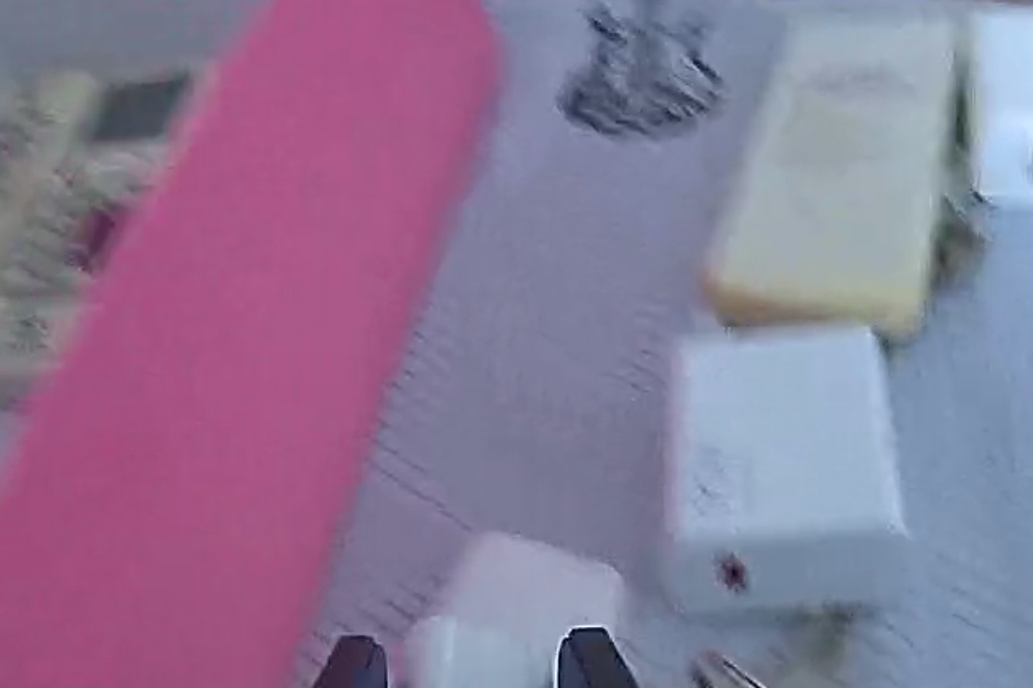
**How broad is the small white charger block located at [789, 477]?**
1.8 inches

